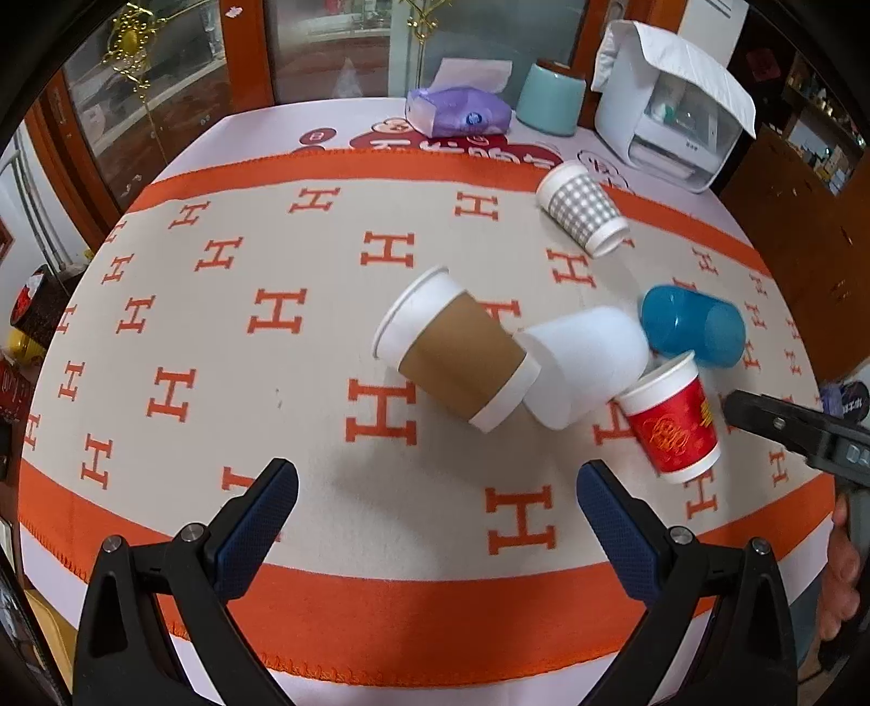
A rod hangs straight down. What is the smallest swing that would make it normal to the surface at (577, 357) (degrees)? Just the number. 11
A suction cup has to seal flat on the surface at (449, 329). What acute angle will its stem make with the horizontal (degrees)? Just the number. 65
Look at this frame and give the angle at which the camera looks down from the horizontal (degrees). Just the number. 61
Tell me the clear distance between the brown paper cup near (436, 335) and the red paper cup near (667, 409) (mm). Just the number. 70
